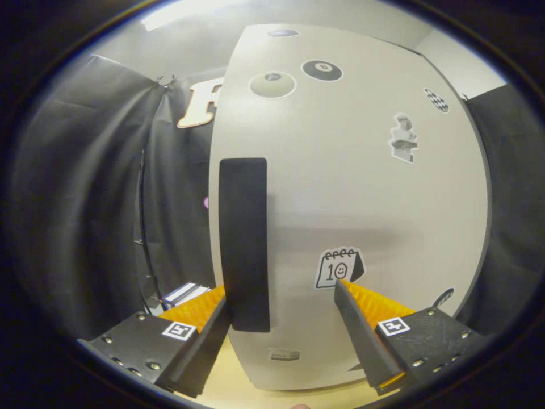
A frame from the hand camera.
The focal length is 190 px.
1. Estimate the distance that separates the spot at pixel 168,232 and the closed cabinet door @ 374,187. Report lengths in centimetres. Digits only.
79.2
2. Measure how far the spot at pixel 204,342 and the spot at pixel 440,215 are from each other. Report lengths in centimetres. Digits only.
23.8
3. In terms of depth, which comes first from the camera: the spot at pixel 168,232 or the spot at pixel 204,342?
spot at pixel 204,342
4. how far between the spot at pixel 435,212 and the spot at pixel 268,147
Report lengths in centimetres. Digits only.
18.2
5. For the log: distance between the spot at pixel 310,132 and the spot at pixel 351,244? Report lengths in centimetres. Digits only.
11.2
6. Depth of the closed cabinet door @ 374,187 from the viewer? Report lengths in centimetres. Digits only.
14.1
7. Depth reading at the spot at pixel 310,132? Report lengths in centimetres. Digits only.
14.1
